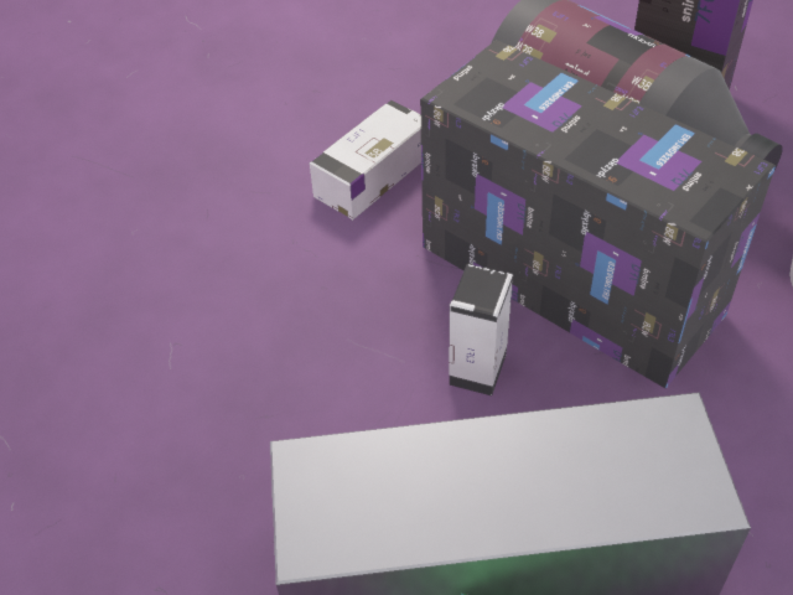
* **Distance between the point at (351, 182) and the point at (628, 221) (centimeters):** 16.5 cm
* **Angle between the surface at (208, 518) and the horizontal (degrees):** 0°
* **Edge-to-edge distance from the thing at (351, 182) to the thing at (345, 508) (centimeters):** 18.2 cm
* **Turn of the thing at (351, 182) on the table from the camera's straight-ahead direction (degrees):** 42°
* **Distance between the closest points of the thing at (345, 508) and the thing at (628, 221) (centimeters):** 5.3 cm
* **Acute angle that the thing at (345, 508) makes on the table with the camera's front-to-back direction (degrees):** 85°
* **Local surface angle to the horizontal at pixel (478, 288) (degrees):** 0°
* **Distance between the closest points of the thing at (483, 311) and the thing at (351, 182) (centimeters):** 10.3 cm
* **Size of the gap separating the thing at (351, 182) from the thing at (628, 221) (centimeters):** 4.2 cm
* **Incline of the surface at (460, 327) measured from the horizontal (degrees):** 90°
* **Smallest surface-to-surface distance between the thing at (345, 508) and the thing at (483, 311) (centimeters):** 5.8 cm
